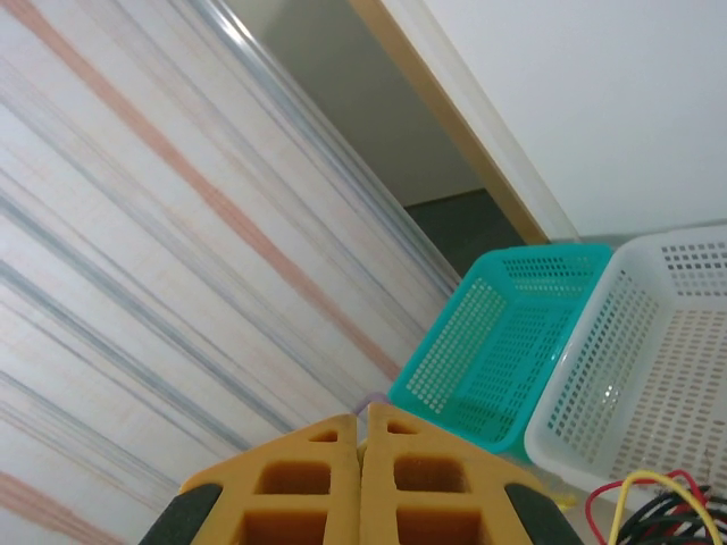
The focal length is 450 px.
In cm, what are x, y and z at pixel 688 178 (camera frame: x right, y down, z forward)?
(44.2, -12.3, 59.7)

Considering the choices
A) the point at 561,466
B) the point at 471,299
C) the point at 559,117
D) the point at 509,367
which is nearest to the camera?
the point at 561,466

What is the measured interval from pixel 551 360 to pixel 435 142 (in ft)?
8.743

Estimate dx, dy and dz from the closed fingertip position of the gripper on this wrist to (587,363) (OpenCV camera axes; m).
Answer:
(0.283, 0.084, 0.462)

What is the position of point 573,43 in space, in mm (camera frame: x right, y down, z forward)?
(265, -282, 554)

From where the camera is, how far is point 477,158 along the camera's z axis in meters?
0.812

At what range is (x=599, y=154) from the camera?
2.153ft

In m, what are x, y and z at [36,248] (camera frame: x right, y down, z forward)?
(-0.481, -0.032, 0.658)

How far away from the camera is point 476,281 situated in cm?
83.0

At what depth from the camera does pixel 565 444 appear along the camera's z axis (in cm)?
51.8

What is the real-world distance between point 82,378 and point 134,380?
7.4 centimetres

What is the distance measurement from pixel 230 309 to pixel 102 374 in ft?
0.725

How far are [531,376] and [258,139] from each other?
63.2cm

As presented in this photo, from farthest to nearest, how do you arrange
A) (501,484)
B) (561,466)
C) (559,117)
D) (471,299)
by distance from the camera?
(471,299)
(559,117)
(561,466)
(501,484)

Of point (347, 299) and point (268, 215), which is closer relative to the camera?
point (268, 215)

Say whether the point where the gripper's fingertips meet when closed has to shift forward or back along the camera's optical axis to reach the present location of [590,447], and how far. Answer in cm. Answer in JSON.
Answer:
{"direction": "forward", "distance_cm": 43.6}

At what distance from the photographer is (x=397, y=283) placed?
3.241 feet

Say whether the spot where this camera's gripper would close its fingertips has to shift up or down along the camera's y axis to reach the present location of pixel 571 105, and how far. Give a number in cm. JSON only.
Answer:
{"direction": "up", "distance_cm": 26.4}

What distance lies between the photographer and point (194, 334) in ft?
2.530

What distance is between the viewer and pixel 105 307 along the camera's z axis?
703mm

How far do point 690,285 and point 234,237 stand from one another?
0.706 metres

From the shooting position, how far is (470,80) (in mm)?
699

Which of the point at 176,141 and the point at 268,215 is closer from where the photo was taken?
the point at 176,141

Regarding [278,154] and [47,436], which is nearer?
[47,436]

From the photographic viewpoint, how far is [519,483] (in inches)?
2.51

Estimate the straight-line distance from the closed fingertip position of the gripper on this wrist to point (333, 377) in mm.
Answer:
833

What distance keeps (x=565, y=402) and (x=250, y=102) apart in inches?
28.16
